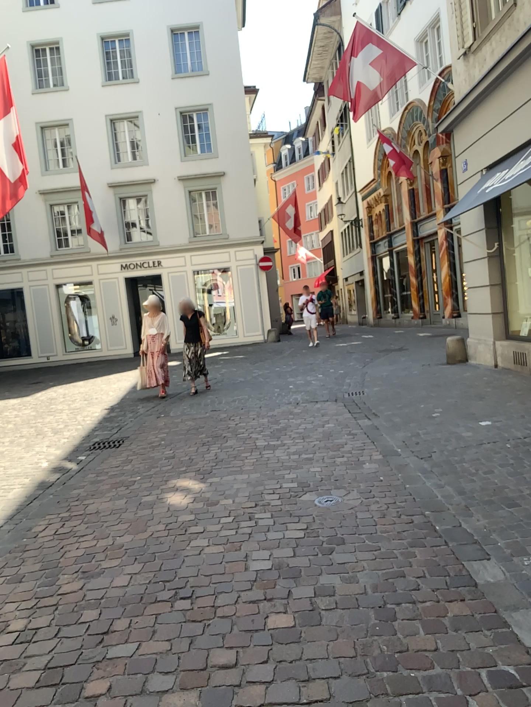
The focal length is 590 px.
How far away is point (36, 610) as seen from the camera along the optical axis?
2.81 metres

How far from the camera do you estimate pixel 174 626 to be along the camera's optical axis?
8.14ft

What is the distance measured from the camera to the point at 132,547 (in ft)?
11.1

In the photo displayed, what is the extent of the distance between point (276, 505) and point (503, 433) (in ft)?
7.27

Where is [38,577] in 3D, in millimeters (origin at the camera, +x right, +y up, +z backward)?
(-1218, -1209, -3180)

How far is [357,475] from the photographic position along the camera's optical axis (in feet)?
14.4

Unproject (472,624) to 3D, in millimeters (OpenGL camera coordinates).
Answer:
(815, -1079, -2350)

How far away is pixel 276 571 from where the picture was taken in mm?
2924

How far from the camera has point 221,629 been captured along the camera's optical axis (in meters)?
2.43

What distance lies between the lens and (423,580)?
273cm

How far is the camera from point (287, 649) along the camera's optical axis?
7.41 ft

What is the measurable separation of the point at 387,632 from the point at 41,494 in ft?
11.3

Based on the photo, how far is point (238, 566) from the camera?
3018mm

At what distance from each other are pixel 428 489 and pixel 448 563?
110 centimetres

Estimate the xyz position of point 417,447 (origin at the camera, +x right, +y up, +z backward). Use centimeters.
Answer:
(125, -80, -493)
